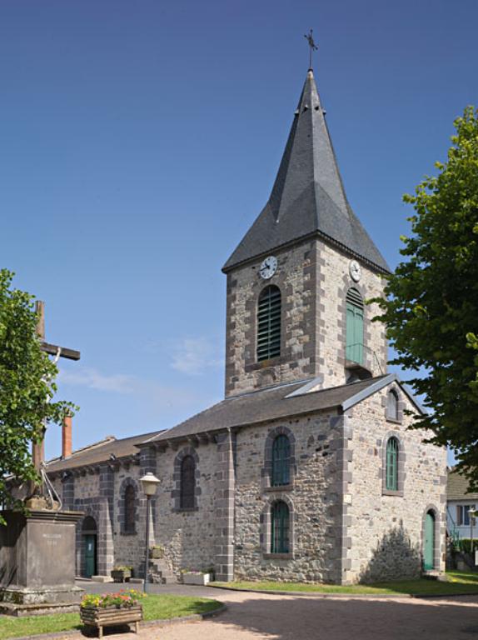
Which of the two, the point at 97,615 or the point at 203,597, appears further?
the point at 203,597

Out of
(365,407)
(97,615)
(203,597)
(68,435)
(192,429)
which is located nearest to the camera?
(97,615)

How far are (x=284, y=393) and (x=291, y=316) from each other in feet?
11.4

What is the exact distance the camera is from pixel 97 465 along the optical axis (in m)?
32.7

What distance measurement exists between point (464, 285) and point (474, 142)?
2.80 metres

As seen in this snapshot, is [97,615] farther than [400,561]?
No

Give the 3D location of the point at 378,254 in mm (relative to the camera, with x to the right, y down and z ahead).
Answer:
(6229, -2919, 32125)

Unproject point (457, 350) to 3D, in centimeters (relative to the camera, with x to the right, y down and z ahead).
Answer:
(381, 53, 1252)

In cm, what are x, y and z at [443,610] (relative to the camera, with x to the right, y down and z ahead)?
(457, 649, 1609)

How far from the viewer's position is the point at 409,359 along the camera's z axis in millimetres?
14062

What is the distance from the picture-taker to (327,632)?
41.3 feet

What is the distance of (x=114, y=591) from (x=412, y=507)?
1007cm

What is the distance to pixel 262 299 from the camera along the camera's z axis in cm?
3058

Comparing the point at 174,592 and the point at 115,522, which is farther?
the point at 115,522

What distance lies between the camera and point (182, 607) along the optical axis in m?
15.3

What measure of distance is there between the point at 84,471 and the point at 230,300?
10.7 meters

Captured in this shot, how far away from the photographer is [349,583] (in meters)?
20.8

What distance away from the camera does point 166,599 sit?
671 inches

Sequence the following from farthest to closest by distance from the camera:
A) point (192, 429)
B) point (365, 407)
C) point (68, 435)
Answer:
point (68, 435)
point (192, 429)
point (365, 407)

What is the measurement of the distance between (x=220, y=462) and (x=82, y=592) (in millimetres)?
10690

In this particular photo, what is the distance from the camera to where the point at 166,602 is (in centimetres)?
1627

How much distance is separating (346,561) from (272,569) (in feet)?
10.0

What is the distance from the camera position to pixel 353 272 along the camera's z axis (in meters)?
30.0
